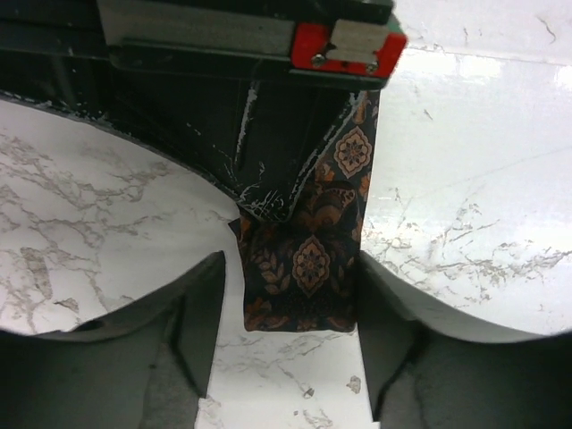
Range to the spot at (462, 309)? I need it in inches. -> 7.1
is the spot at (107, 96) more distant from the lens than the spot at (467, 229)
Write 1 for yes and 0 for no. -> 0
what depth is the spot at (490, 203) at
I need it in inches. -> 6.6
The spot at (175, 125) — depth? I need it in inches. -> 3.8
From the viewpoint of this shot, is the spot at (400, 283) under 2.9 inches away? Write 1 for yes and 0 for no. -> 0
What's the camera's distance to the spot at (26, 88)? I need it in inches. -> 2.8
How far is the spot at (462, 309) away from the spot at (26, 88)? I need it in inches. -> 7.6
